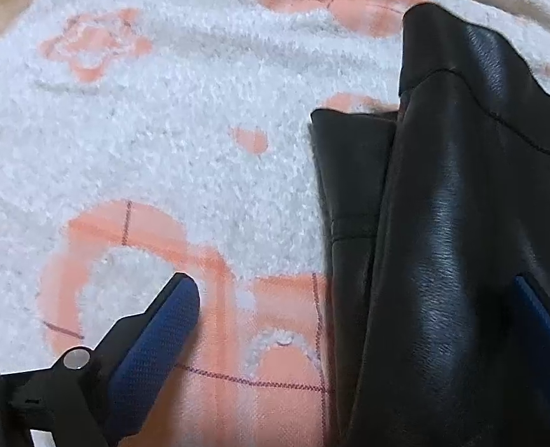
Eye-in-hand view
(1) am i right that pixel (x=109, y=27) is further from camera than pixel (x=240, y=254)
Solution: yes
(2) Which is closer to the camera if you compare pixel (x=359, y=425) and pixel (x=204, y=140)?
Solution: pixel (x=359, y=425)
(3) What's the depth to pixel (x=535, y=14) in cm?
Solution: 28.1 centimetres
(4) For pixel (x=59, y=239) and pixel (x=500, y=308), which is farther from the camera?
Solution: pixel (x=59, y=239)
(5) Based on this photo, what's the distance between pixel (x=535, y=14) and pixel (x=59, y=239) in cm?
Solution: 42.4 centimetres
